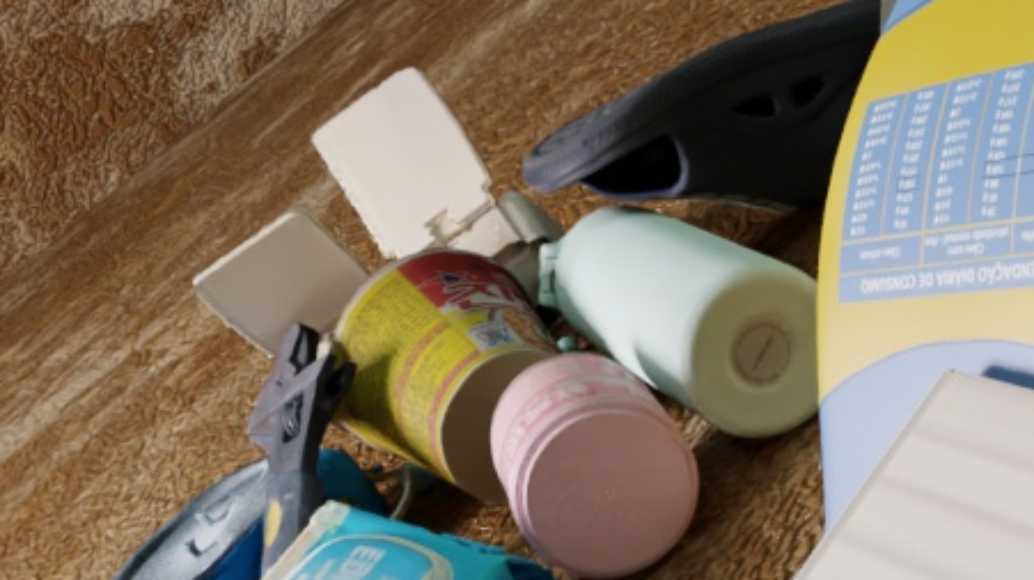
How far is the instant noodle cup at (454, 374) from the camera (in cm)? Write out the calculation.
Opposite edges: (409, 257), (503, 502)
Physical span parallel to the image plane ≈ 11.2 cm
Span in pixels = √((503 - 409)² + (502 - 257)²) = 262 px
Focal length ≈ 2100 px
Distance = focal length · physical span / span in pixels = 2100 · 11.2 / 262 = 89.8 cm
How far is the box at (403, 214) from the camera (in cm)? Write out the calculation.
Opposite edges: (227, 324), (460, 122)
Physical span parallel to the image plane ≈ 14.6 cm
Span in pixels = √((460 - 227)² + (324 - 122)²) = 308 px
Distance = focal length · physical span / span in pixels = 2100 · 14.6 / 308 = 99.5 cm
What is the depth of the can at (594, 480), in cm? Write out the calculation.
Opposite edges: (596, 354), (596, 579)
Physical span parallel to the image plane ≈ 8.3 cm
Span in pixels = 579 - 354 = 225 px
Distance = focal length · physical span / span in pixels = 2100 · 8.3 / 225 = 77.5 cm
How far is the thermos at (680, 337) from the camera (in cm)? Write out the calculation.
Opposite edges: (545, 261), (816, 372)
Physical span parallel to the image plane ≈ 11.8 cm
Span in pixels = √((816 - 545)² + (372 - 261)²) = 293 px
Distance = focal length · physical span / span in pixels = 2100 · 11.8 / 293 = 84.6 cm
